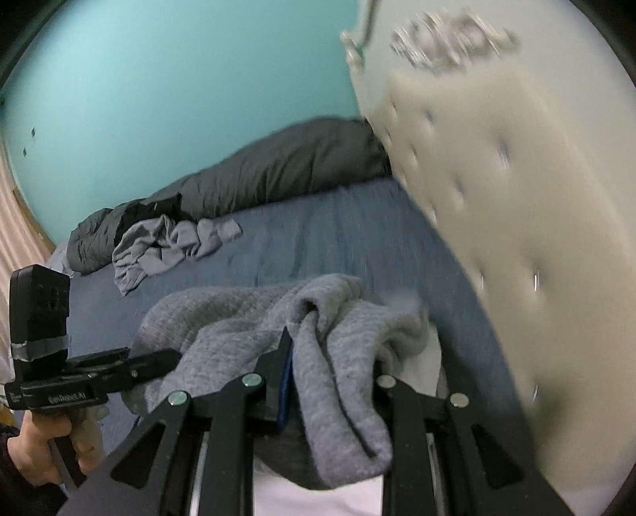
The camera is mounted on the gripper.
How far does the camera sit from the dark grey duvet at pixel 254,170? 0.761 meters.
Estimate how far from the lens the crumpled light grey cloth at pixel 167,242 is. 0.753 meters.
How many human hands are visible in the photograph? One hand
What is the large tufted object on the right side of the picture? It is an upholstered, cream-coloured headboard.
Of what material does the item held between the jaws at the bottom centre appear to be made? It appears to be made of a soft knitted fabric.
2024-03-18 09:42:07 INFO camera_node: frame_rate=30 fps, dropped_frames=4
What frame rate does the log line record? 30 fps
